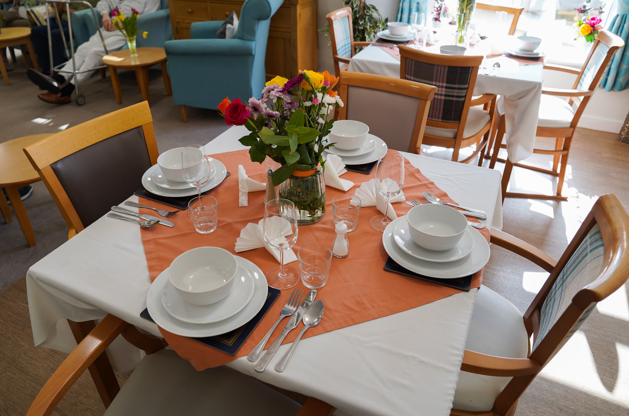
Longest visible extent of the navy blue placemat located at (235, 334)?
0.30 m
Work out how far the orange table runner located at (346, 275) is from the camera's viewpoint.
1.22 m
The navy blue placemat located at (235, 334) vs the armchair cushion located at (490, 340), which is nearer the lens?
the navy blue placemat
